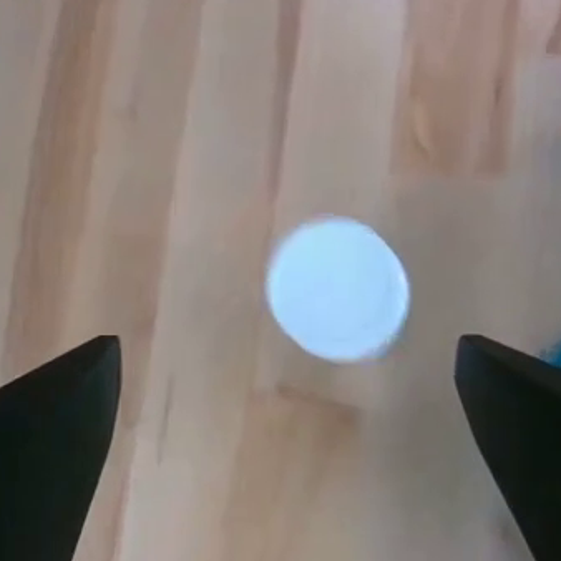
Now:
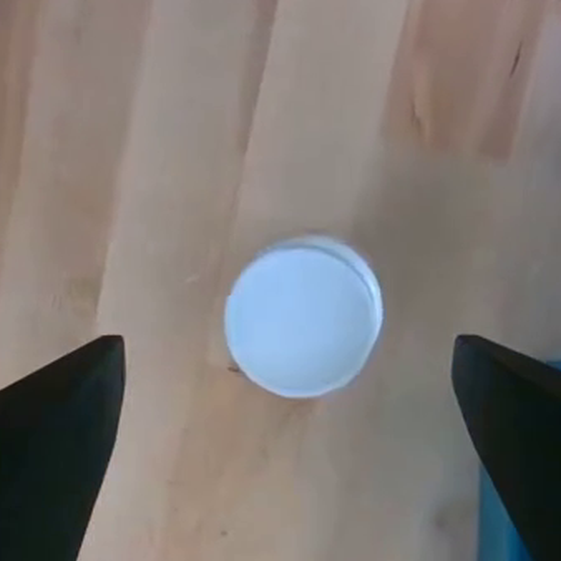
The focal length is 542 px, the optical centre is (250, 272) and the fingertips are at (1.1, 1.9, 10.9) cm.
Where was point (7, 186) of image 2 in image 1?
[71, 246]
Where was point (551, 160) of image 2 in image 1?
[544, 169]
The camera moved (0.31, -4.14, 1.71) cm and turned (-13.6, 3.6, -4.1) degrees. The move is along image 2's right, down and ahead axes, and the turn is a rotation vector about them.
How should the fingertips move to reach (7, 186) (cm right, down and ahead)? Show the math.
Same point in image 1: (71, 246)
Lens distortion: small
Corrected for the turn = (71, 246) rotated by (13.6, -3.6, 4.1) degrees = (31, 96)
Parallax in y = 96 - 186 = -90 px
Pixels from centre = 96 - 272 = -176 px
Depth = (focal length * move down - pixels from centre * move ahead) / parallax = (542 * (-4.14) - (-176) * 1.71) / (-90) = (-2243.88 - (-300.96)) / (-90) = -1942.92 / (-90) = 21.6 cm
Right of the camera = (x - centre x) * depth / focal length = (7 - 250) * 21.6 / 542 = -9.7 cm
Down from the camera = (y - centre y) * depth / focal length = (186 - 272) * 21.6 / 542 = -3.4 cm
Offset = (right, down, depth) - fingertips = (-9.7, -3.4, 21.6) - (1.1, 1.9, 10.9) = (-10.8, -5.3, 10.7) cm
Would the fingertips close on that exact spot? no
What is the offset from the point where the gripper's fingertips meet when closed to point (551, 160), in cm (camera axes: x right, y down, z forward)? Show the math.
Same point in image 1: (544, 169)
Lens distortion: small
Corrected for the turn = (544, 169) rotated by (13.6, -3.6, 4.1) degrees = (532, 55)
Parallax in y = 55 - 160 = -105 px
Pixels from centre = 55 - 272 = -217 px
Depth = (focal length * move down - pixels from centre * move ahead) / parallax = (542 * (-4.14) - (-217) * 1.71) / (-105) = (-2243.88 - (-371.07)) / (-105) = -1872.81 / (-105) = 17.8 cm
Right of the camera = (x - centre x) * depth / focal length = (551 - 250) * 17.8 / 542 = 9.9 cm
Down from the camera = (y - centre y) * depth / focal length = (160 - 272) * 17.8 / 542 = -3.7 cm
Offset = (right, down, depth) - fingertips = (9.9, -3.7, 17.8) - (1.1, 1.9, 10.9) = (8.8, -5.6, 6.9) cm
Would the fingertips close on that exact spot? no
